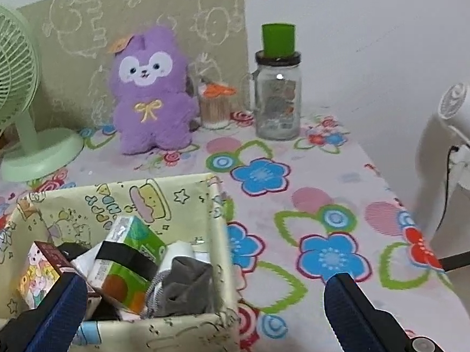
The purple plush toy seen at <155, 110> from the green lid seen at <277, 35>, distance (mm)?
approx. 223mm
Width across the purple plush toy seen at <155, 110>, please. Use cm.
approx. 12.3cm
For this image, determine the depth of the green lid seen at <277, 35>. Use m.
approx. 0.447m
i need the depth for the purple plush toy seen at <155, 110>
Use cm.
approx. 51.1cm
